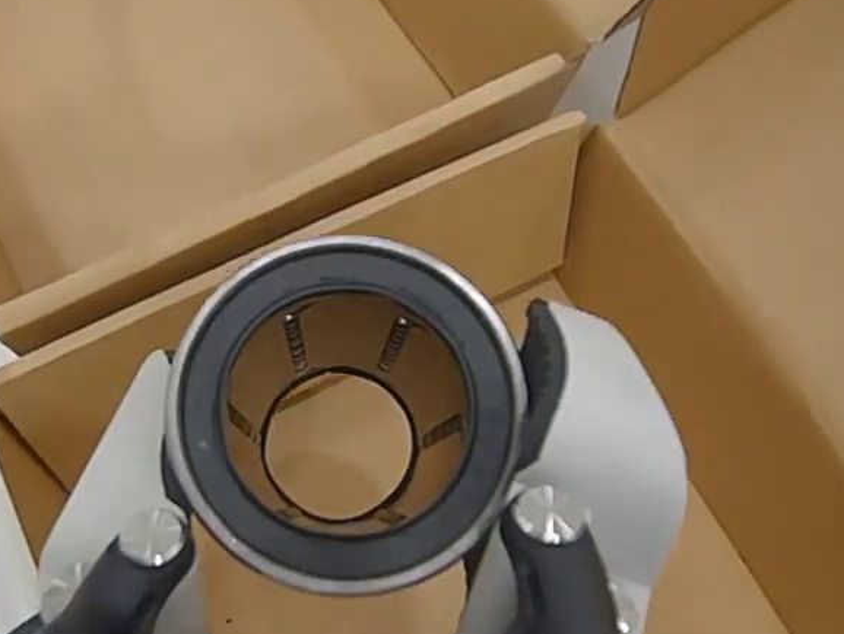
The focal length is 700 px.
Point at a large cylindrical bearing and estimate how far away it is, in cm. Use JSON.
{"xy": [326, 308], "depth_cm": 10.3}
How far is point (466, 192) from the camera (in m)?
0.218
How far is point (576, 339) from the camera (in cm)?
10.1
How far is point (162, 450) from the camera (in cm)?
9.9
